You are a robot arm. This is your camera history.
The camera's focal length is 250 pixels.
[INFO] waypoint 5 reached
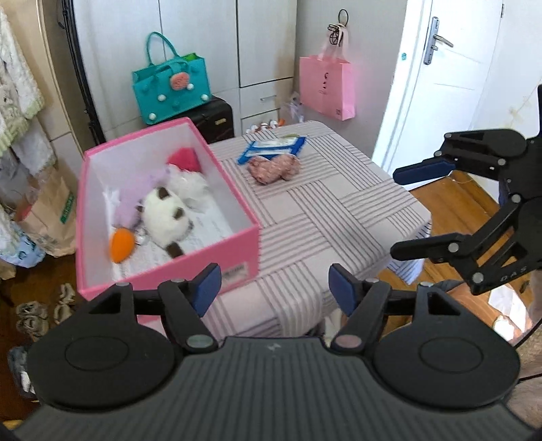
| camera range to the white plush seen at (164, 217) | 32.2 cm. |
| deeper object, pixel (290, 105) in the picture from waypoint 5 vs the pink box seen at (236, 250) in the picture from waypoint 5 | Pixel (290, 105) in the picture from waypoint 5. |
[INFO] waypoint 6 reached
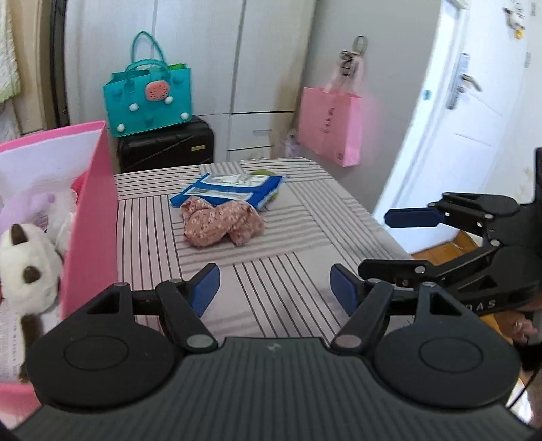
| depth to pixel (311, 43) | 100.7 cm. |
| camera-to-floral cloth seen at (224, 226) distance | 23.7 cm. |
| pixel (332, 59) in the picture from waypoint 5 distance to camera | 94.6 cm. |
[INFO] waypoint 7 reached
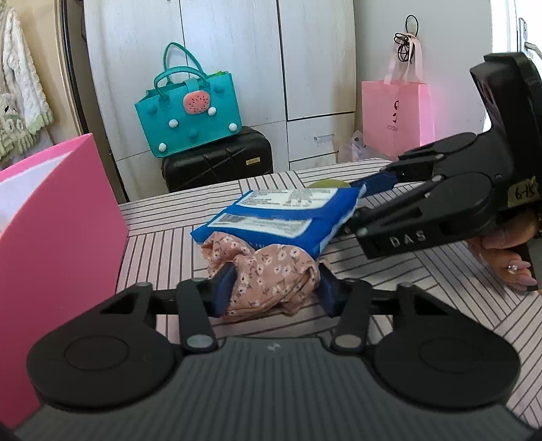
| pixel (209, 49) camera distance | 73.3 cm. |
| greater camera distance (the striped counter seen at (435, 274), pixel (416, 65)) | Pixel (416, 65). |
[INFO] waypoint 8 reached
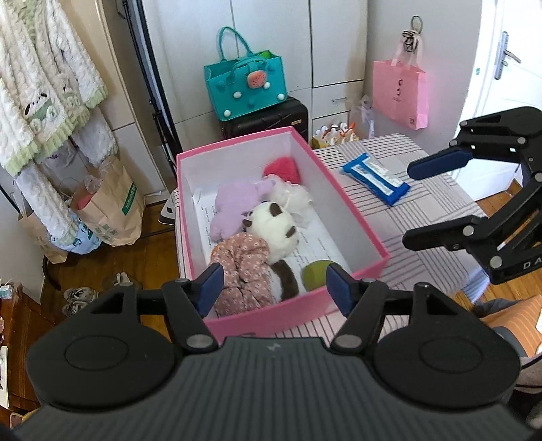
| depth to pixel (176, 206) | 47.1 cm. |
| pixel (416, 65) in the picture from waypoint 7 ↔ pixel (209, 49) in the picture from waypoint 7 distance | 69.1 cm. |
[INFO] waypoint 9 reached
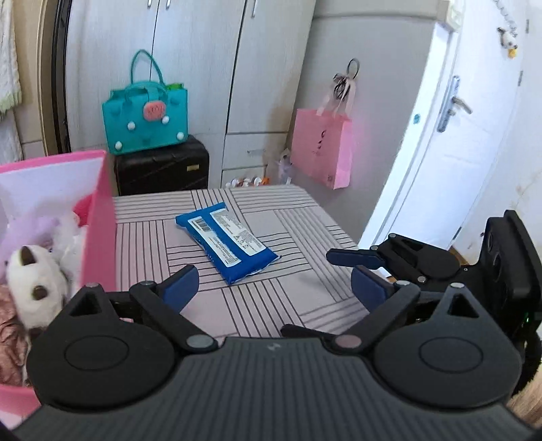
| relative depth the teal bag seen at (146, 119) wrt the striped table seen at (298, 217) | 27.9 cm. |
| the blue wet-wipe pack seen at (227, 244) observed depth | 31.4 cm. |
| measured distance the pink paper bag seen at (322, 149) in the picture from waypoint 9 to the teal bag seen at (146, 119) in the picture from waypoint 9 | 65.2 cm. |
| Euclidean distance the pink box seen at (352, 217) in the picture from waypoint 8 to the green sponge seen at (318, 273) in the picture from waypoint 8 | 8.7 cm. |
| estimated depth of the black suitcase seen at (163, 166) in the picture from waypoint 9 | 80.8 cm. |
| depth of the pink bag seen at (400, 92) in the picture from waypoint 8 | 92.6 cm. |
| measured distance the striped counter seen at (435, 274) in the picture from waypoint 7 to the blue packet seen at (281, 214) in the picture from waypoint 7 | 13.5 cm. |
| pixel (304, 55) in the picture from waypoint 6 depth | 103.5 cm. |
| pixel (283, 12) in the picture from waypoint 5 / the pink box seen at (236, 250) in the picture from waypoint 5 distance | 126.6 cm. |
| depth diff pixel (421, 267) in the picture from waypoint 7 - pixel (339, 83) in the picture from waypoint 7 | -78.1 cm. |
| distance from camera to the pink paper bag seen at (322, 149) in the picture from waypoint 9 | 95.3 cm. |
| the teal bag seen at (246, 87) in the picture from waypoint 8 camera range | 85.7 cm. |
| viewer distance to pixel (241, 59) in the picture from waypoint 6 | 92.1 cm. |
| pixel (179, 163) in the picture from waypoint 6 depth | 83.8 cm. |
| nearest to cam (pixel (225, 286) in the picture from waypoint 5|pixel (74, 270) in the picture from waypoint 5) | Pixel (225, 286) in the picture from waypoint 5. |
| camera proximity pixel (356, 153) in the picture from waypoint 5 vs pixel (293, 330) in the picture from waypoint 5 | Pixel (293, 330) in the picture from waypoint 5. |
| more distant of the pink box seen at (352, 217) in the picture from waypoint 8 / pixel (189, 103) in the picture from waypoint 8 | Pixel (189, 103) in the picture from waypoint 8. |
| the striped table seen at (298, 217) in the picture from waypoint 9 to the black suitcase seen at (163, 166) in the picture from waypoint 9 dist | 59.1 cm. |
